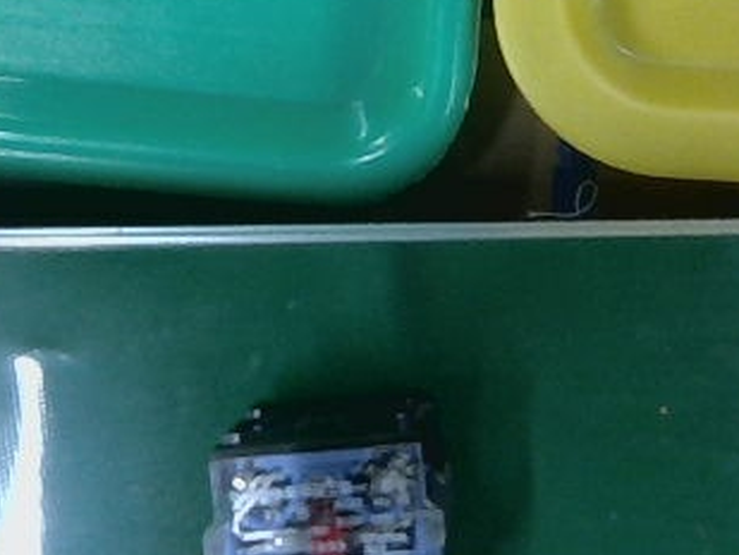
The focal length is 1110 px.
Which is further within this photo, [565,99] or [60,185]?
[60,185]

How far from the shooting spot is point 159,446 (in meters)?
0.197

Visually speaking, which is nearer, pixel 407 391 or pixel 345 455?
pixel 345 455

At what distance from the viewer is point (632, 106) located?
8.64 inches

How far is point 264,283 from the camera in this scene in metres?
0.191

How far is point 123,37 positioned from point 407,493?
0.139 meters

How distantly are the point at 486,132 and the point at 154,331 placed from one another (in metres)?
0.095

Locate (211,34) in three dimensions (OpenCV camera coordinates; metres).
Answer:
(-0.036, -0.055, 0.253)

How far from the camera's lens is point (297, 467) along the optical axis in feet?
0.554

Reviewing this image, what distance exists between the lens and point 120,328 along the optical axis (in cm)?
19.4

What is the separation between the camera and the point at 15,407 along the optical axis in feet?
0.650

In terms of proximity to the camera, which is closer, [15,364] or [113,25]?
[15,364]

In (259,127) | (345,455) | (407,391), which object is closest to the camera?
(345,455)

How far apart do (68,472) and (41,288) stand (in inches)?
1.29

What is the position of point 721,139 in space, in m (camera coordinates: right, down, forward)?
(0.071, -0.028, 0.219)

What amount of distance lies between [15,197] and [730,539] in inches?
6.79

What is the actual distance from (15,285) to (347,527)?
0.239 feet

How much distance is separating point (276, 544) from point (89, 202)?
11.7 centimetres

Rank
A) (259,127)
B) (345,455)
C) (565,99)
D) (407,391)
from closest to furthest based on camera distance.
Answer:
(345,455)
(407,391)
(565,99)
(259,127)

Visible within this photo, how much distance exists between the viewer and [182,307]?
0.632 feet

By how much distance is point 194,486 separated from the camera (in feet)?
0.649

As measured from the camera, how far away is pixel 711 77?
23.8cm

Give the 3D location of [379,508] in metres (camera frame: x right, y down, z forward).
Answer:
(0.002, 0.034, 0.167)
